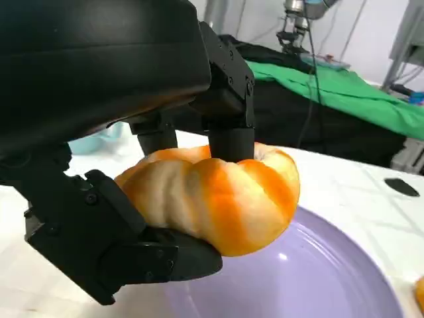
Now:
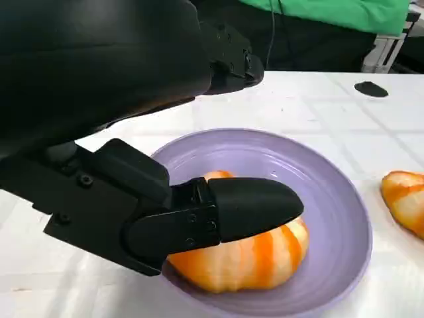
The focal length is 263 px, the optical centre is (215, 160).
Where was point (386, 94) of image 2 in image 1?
[417, 195]
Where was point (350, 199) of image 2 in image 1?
[384, 294]
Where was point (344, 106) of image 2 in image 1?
[374, 197]
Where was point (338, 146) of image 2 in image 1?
[368, 236]
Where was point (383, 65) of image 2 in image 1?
[413, 166]
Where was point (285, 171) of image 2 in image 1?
[313, 250]
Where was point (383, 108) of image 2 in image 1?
[413, 207]
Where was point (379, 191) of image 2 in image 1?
[410, 292]
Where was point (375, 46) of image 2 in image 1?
[405, 147]
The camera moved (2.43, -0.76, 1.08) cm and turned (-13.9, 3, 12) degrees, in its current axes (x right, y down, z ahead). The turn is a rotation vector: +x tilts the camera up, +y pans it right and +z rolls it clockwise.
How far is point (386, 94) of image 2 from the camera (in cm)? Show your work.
Same point in image 1: (417, 195)
Lens distortion: small
Corrected for the turn = (417, 195) rotated by (13.9, -3, -12) degrees = (395, 91)
Parallax in x = 395 - 386 = 9 px, too small to triangulate
Depth by eye ≈ 46.6 cm
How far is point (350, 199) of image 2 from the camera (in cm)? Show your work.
Same point in image 1: (384, 294)
Lens distortion: small
Corrected for the turn = (384, 294) rotated by (13.9, -3, -12) degrees = (370, 187)
Parallax in x = 370 - 350 = 20 px
Pixels from centre = 370 - 215 = 155 px
Depth = (focal length × move right - pixels from centre × move ahead) / parallax = (263 × 2.43 - 155 × 1.08) / 20 = (639.09 - 167.4) / 20 = 471.69 / 20 = 23.6 cm
